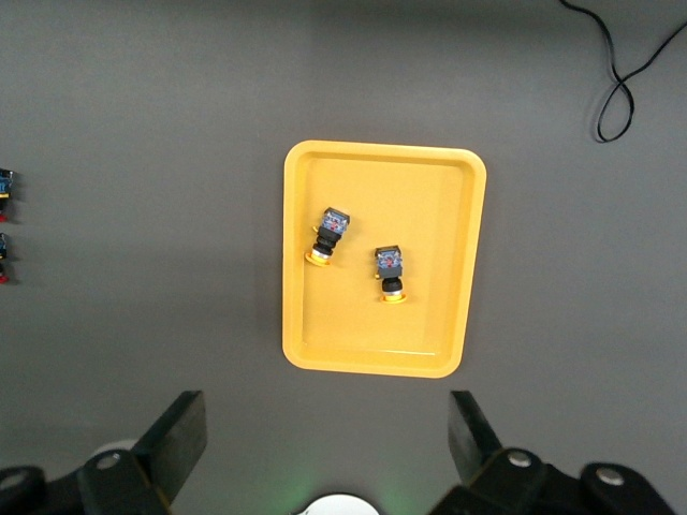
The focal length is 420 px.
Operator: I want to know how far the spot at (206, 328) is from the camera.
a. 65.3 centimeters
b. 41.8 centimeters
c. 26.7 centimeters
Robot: a
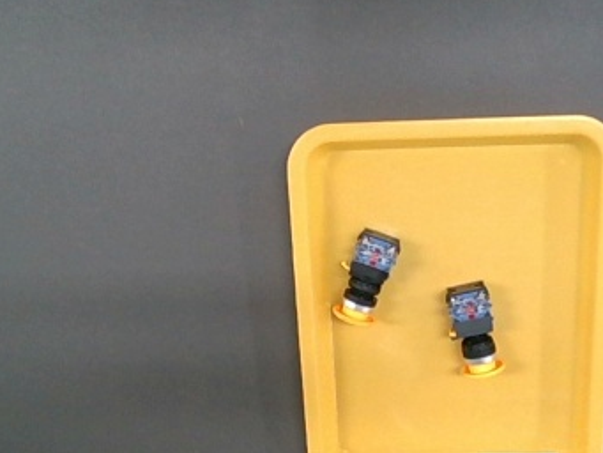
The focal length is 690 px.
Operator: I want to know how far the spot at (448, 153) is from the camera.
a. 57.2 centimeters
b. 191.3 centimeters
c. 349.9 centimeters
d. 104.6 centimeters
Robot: a
